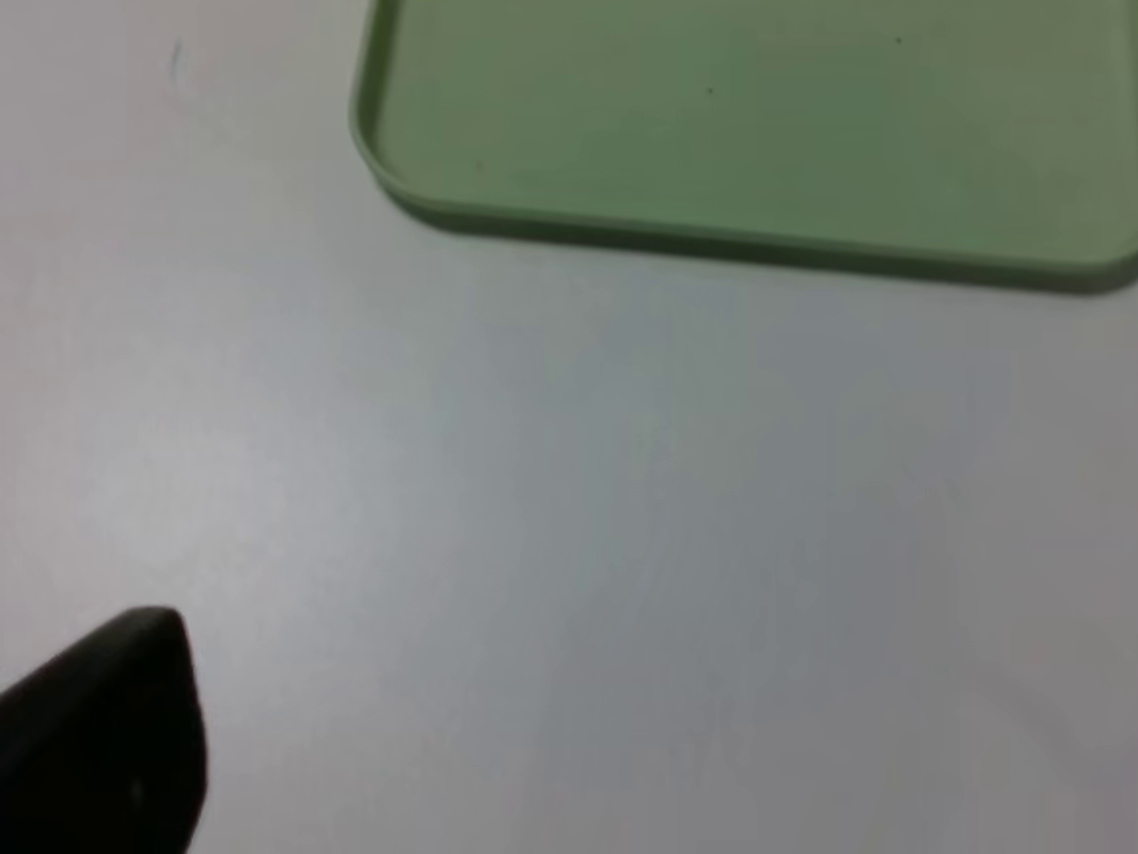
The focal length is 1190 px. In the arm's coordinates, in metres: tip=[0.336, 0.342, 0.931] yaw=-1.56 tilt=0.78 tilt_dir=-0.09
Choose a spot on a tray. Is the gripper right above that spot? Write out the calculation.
Tray: at (770, 253)
Going straight down, the gripper lands at: (576, 787)
Gap right in the image ≈ 0.059 m
Gap up in the image ≈ 0.159 m
Image right, in the arm's axes = (cos(yaw), sin(yaw)) = (cos(-1.56), sin(-1.56)) = (0.011, -1.000)
Image up, in the arm's axes = (-sin(yaw), cos(yaw)) = (1.000, 0.011)
Move = gap right × image right + gap up × image up = 0.059 × (0.011, -1.000) + 0.159 × (1.000, 0.011) = (0.160, -0.057) m
Goal = tip + move = (0.336, 0.342) + (0.160, -0.057) = (0.496, 0.285) m
Length of the move = √(0.160² + (-0.057)²) = 0.170 m
Lined up (within 0.02 m)? 0.170 ≥ 0.02, so no
